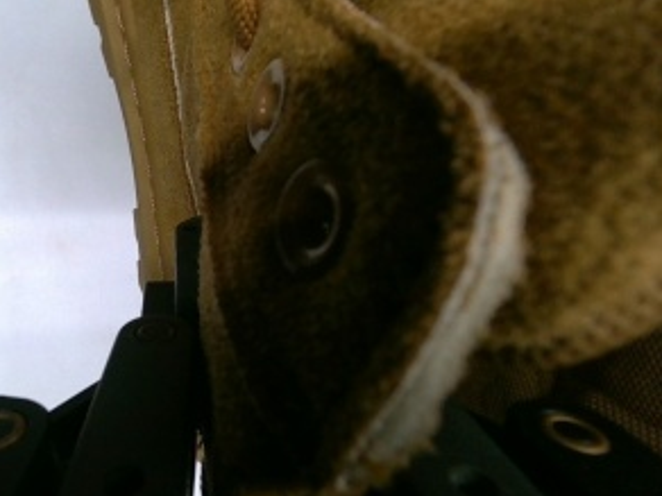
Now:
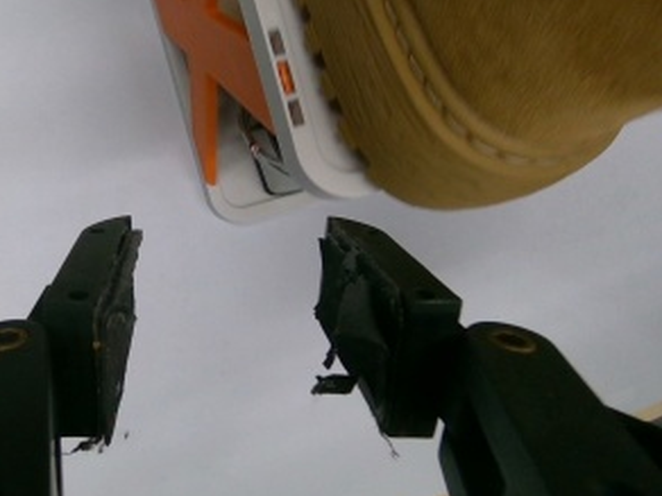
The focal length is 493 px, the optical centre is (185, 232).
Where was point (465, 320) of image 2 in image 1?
hidden
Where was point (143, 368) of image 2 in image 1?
hidden
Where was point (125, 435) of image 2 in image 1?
hidden
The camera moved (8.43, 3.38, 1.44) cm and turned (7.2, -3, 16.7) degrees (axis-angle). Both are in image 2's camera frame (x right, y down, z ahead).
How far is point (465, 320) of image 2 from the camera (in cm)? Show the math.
Match in image 1: hidden, so can't triangulate
Depth ≈ 37.6 cm
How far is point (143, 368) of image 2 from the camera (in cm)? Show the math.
Match in image 1: hidden, so can't triangulate
Depth ≈ 33.5 cm
